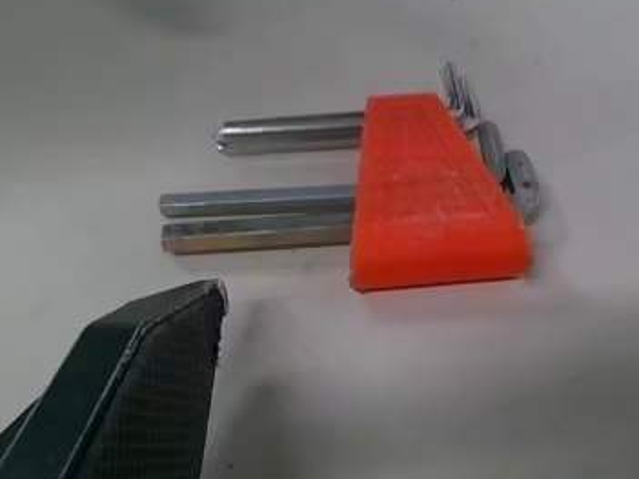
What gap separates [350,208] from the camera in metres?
0.12

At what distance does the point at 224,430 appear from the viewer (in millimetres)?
102

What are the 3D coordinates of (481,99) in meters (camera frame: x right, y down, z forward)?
(0.033, -0.028, 0.144)

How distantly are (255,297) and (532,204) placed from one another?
0.05m

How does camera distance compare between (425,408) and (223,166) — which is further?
(223,166)

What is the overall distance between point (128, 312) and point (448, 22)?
11.0cm

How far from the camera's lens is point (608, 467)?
0.09 metres

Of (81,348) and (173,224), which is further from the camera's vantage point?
(173,224)

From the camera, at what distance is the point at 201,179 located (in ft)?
0.45

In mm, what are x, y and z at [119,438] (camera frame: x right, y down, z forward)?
(-18, 18, 67)

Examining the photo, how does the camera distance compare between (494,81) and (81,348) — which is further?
(494,81)

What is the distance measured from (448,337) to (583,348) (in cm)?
2.0

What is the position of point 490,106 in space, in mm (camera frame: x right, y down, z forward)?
(34, -26, 143)

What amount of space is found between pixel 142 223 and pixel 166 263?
0.01 metres

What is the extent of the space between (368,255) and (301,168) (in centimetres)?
3.6

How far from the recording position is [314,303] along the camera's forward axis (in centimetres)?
11.6

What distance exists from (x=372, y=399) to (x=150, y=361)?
3.9cm

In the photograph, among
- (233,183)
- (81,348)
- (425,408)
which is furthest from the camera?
(233,183)

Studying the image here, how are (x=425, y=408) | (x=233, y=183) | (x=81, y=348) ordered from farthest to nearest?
(x=233, y=183) > (x=425, y=408) > (x=81, y=348)

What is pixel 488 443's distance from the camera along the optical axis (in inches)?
3.82

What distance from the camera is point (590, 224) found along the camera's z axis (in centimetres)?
12.2

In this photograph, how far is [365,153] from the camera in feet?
0.40

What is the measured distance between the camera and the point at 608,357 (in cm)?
10.3
